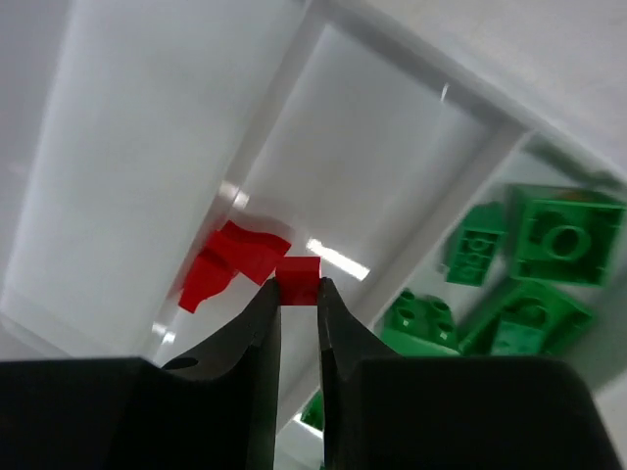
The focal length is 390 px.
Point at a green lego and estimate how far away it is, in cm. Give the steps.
Pixel: (566, 227)
Edges: (562, 281), (569, 189)
Size in the image = √((569 - 562)² + (281 - 189)²) = 92 px
True size ≈ 3.4 cm
Distance = focal length × true size / size in the image = 390 × 3.4 / 92 = 14.4 cm
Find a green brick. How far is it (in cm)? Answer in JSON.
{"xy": [516, 303], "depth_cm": 16.0}
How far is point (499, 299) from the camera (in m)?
0.163
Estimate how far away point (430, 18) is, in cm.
14.8
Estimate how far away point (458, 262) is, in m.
0.160
